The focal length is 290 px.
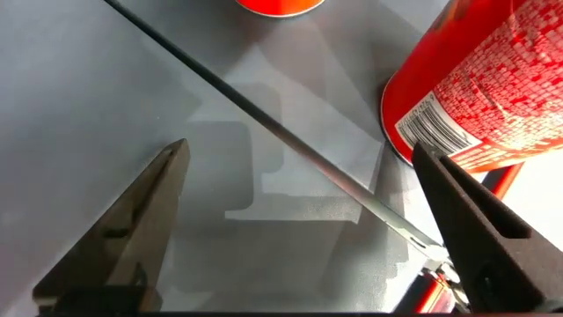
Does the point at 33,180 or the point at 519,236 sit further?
the point at 33,180

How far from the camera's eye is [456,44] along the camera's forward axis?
0.089 meters

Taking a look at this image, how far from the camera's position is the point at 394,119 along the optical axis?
5.39 inches

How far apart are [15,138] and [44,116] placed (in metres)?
0.018

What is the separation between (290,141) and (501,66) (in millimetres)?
93

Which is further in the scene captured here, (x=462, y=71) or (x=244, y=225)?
(x=244, y=225)

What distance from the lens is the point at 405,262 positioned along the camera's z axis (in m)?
0.136

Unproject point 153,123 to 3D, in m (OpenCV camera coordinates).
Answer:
(-0.067, -0.021, 0.153)

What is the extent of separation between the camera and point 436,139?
0.117 meters

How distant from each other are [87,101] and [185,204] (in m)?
0.081

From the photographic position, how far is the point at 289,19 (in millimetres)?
166

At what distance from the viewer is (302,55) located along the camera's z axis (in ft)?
0.528

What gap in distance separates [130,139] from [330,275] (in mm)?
122

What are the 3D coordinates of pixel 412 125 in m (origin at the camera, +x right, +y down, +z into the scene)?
(0.057, -0.017, 0.125)

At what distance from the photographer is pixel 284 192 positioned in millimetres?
144

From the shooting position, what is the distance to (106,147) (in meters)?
0.150

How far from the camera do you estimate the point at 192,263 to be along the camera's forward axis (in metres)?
0.136

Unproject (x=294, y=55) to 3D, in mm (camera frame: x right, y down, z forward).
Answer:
(8, -60, 161)

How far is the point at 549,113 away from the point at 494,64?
1.9cm

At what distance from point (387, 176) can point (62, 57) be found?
0.191 m

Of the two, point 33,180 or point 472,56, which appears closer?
point 472,56
